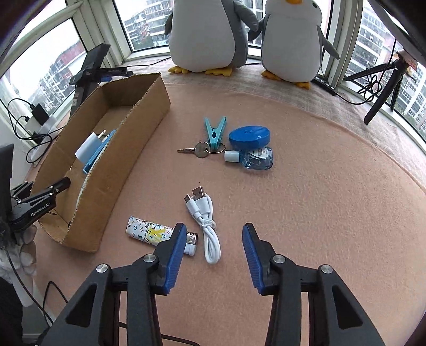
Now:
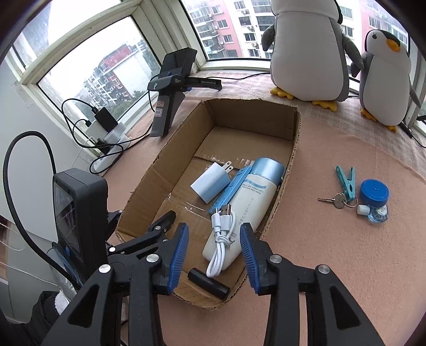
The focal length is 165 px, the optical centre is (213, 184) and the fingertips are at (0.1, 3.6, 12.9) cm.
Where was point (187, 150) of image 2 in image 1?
[85, 128]
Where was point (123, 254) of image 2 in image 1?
[23, 203]
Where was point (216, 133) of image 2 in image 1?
[110, 112]
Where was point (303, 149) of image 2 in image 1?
[175, 111]
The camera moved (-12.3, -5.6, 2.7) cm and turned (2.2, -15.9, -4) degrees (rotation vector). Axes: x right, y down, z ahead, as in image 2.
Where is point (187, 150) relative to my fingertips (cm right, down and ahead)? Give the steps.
Match in image 1: (85, 128)
Lens distortion: too large to triangulate
Depth: about 26.4 cm
Right of the camera: about -4.3 cm
Down from the camera: about -5.6 cm
Offset = (right, down, depth) - fingertips = (-4.3, -5.6, 26.4) - (0.1, 3.6, 12.9) = (-4.4, -9.2, 13.5) cm
Between the fingers? no
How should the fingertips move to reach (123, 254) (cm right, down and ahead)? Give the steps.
Match in image 1: (23, 203)
Lens distortion: too large to triangulate
Depth: about 13.3 cm
Right of the camera: about -8.8 cm
Down from the camera: about 6.9 cm
Offset = (right, down, depth) - fingertips = (-8.8, 6.9, 13.3) - (0.1, 3.6, 12.9) = (-8.9, 3.3, 0.4) cm
Between the fingers? no
